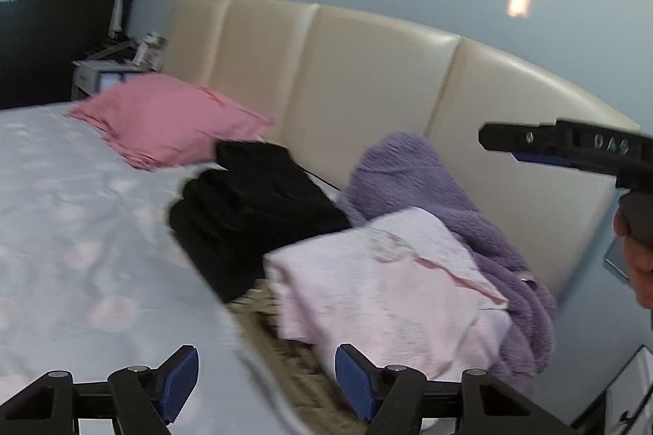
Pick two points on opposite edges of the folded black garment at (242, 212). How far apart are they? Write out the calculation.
Actual size: about 23.2 cm
Opposite edges: (185, 252), (304, 170)
Apparent size = sqrt((304 - 185)^2 + (252 - 170)^2) = 145 px
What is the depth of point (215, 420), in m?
0.348
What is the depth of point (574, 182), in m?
0.506
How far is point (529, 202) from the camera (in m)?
0.590
